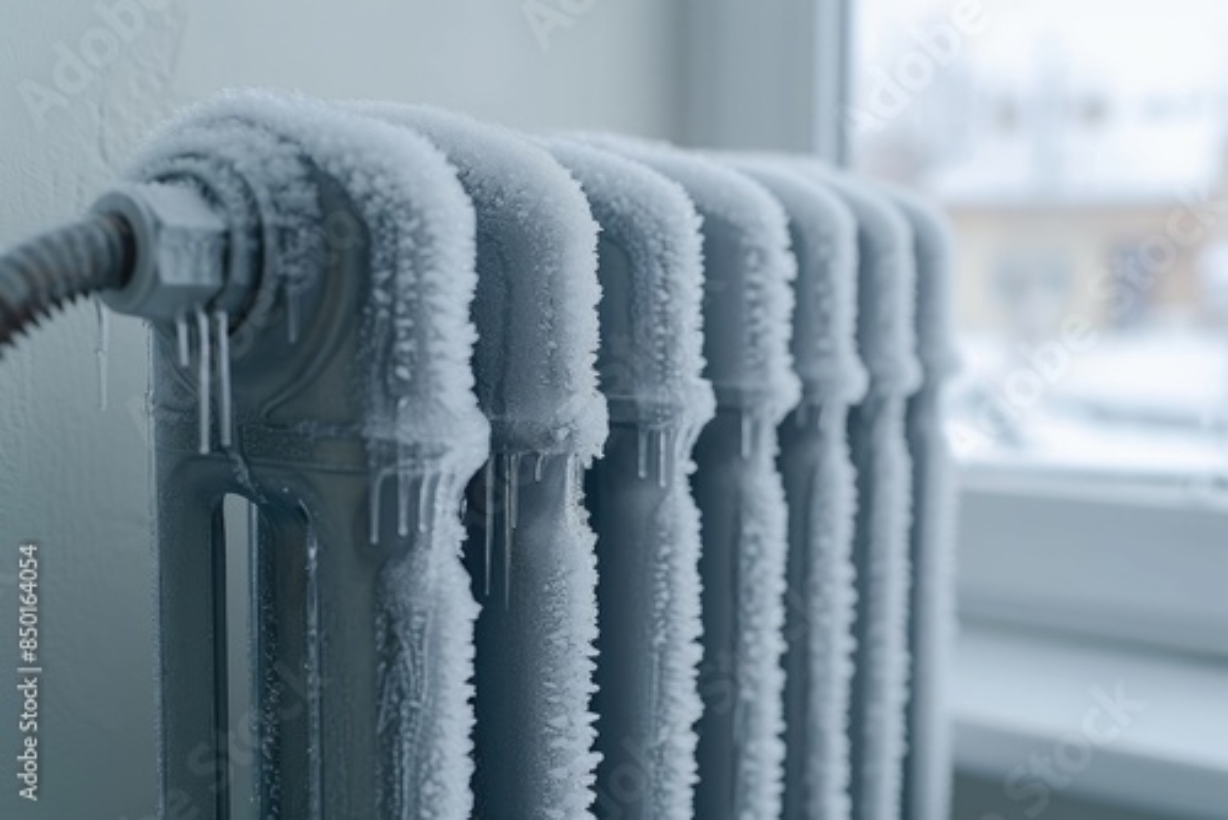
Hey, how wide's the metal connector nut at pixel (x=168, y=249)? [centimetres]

4 centimetres.

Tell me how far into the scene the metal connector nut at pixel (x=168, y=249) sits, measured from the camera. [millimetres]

568 millimetres.

